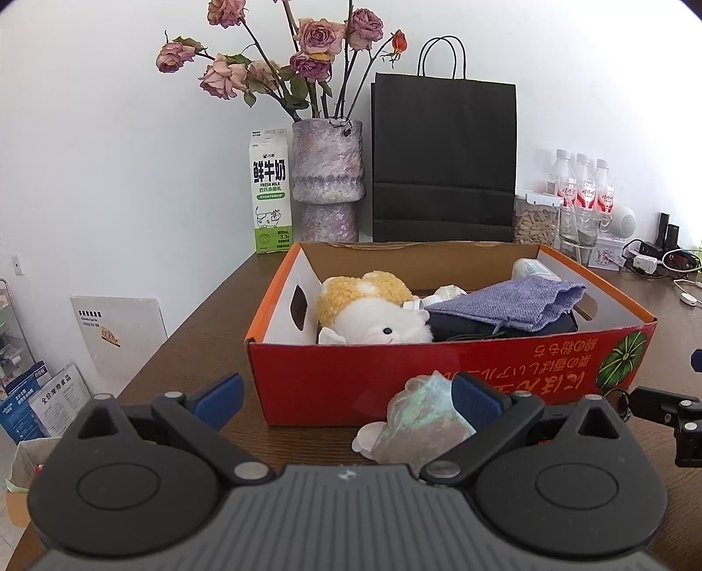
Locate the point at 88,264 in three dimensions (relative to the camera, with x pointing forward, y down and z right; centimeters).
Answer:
(76.7, -8.9, -79.5)

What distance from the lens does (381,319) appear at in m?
0.255

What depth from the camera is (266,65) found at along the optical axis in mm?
465

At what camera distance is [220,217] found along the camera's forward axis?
0.689 m

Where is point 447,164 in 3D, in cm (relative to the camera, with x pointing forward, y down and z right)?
(51.3, -22.2, 16.9)

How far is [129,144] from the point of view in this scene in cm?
62.3

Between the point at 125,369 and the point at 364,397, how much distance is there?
1062 millimetres

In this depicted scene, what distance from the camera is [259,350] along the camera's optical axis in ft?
0.602

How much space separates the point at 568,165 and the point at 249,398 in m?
0.716

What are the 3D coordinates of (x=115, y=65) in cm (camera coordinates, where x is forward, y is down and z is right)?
(52.8, -59.4, -60.9)

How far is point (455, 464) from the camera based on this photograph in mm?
61

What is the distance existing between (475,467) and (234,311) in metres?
0.371

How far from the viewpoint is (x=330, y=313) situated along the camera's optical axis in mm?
284

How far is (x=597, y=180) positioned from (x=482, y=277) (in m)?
0.471

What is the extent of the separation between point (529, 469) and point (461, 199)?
54.2cm

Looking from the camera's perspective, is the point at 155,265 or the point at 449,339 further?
the point at 155,265

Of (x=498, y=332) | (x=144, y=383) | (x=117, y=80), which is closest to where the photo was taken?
(x=498, y=332)

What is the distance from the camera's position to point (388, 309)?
26.6 cm

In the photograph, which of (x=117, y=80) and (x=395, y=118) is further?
(x=117, y=80)

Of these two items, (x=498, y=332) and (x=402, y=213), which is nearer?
(x=498, y=332)

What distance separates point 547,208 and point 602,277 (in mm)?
170

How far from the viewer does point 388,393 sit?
19.7cm

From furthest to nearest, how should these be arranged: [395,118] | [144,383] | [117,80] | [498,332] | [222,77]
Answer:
[117,80] > [395,118] > [222,77] > [144,383] > [498,332]
